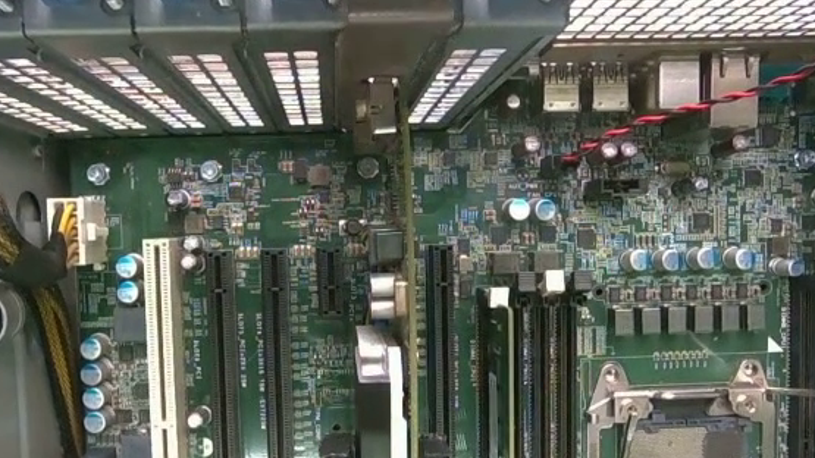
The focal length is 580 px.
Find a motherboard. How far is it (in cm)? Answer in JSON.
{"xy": [605, 303], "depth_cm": 22.2}
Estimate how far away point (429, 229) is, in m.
0.219
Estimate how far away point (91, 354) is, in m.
0.209
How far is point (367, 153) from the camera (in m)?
0.215
